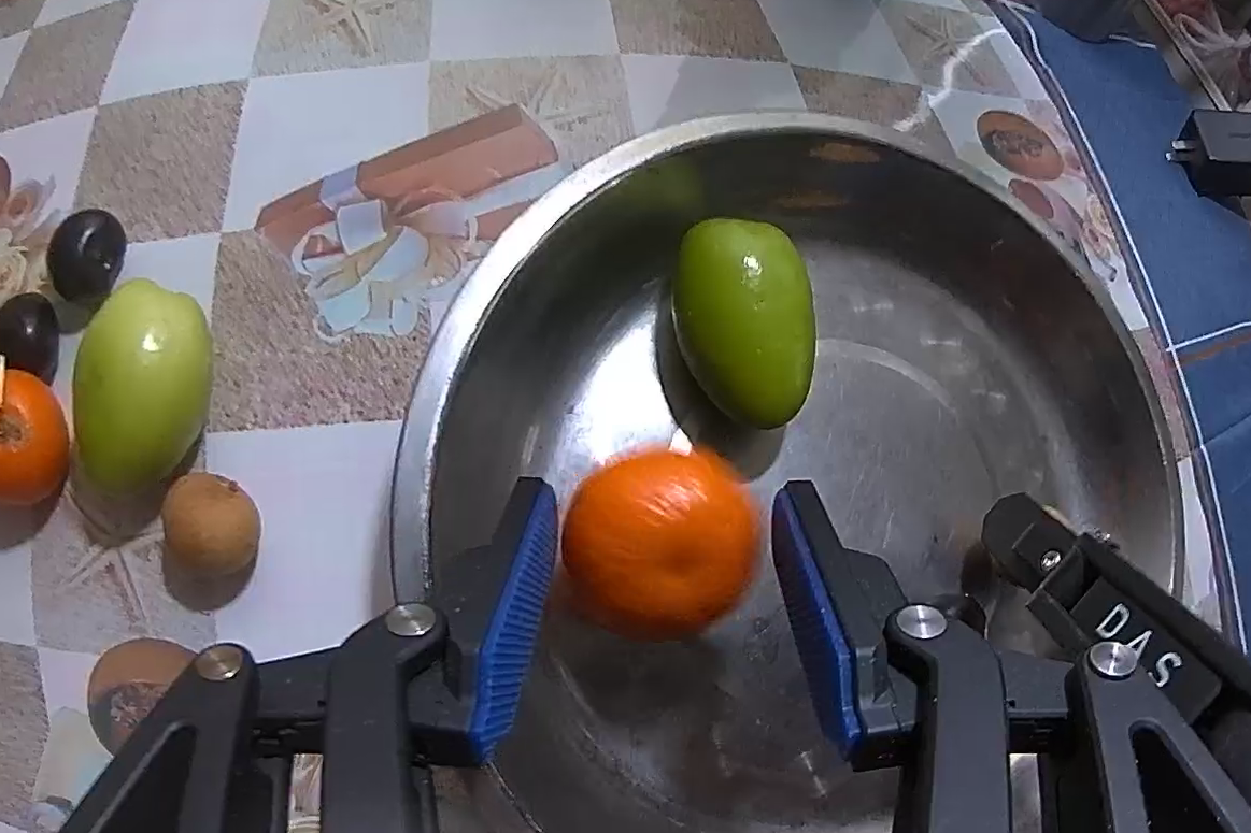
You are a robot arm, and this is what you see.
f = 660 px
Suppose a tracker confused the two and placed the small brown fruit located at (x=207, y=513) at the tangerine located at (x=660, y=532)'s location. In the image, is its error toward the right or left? right
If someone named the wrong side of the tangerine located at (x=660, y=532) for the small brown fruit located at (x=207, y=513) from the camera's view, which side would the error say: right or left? right
